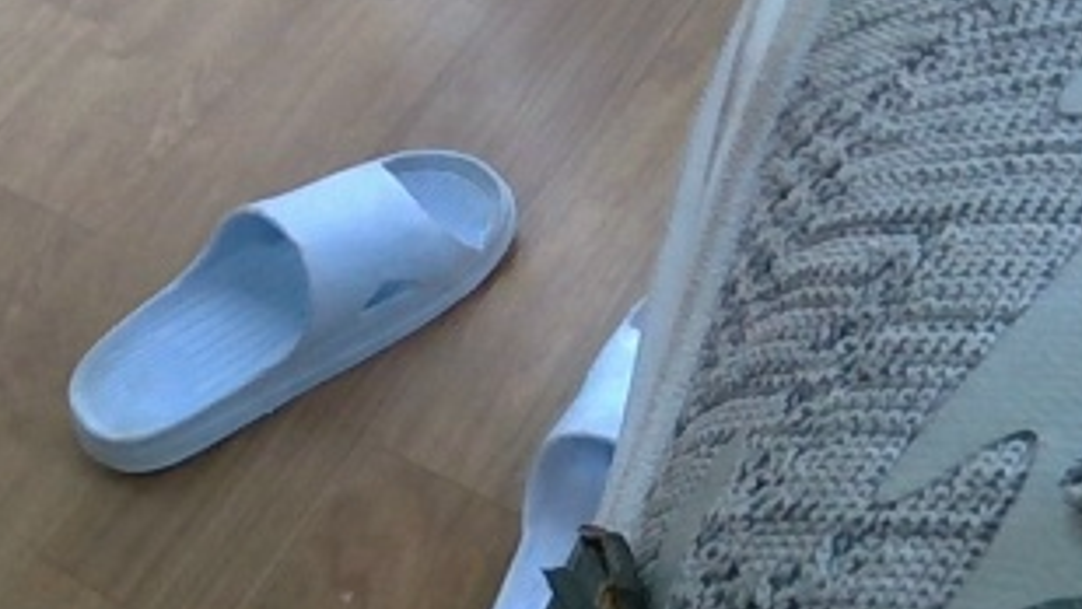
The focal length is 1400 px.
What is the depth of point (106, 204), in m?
0.73
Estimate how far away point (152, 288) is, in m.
0.69
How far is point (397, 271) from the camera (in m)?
0.65
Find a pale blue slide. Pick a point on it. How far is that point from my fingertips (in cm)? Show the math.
Where the fingertips would meet: at (640, 566), depth ≈ 10.2 cm
Pale blue slide: at (320, 274), depth ≈ 63.3 cm
Forward = object depth − fingertip depth = 63.3 − 10.2 = 53.1 cm
Right of the fingertips ≈ -9.8 cm
Down from the fingertips ≈ -2.0 cm
Distance = √(forward² + right² + down²) = √(53.1² + (-9.8)² + (-2.0)²) = 54.0 cm
